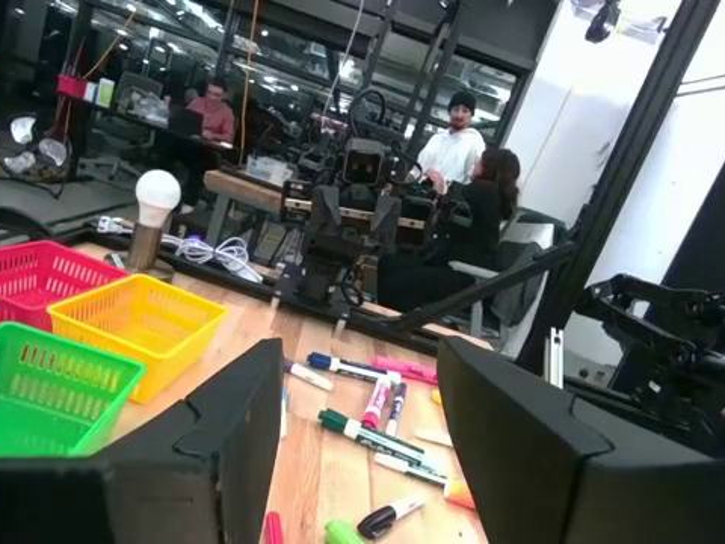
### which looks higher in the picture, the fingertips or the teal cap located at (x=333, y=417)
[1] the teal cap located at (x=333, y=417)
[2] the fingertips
2

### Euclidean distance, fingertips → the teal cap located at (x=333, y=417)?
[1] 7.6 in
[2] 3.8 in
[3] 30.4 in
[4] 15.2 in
4

